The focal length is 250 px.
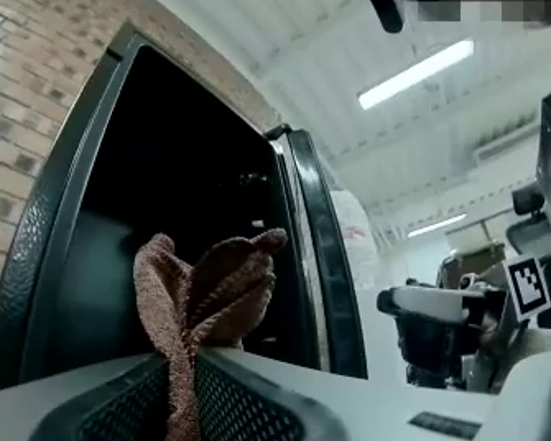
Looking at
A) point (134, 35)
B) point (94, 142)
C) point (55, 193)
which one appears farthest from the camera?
point (134, 35)

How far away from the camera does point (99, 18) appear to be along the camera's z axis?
0.646 meters

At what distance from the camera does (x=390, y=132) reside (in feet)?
10.399

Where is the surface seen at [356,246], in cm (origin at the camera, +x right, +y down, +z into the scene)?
(35.8, 11.0, 114.3)

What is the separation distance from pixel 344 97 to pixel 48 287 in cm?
291.8

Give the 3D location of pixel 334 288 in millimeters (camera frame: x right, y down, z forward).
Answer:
(87, 97, 367)

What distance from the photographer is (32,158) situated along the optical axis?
0.353 metres

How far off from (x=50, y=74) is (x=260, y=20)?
185.3 cm

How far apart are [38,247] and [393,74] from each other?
8.493ft

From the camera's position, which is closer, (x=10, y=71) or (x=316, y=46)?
(x=10, y=71)

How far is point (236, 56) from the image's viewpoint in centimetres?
194.8

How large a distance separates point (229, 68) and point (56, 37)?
1.242m

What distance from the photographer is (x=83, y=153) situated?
0.462 ft

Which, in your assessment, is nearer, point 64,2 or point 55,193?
point 55,193

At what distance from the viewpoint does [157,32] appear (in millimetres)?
960

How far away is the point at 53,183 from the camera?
0.117 metres

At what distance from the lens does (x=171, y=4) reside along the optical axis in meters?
1.237

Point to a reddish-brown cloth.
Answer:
[198, 295]
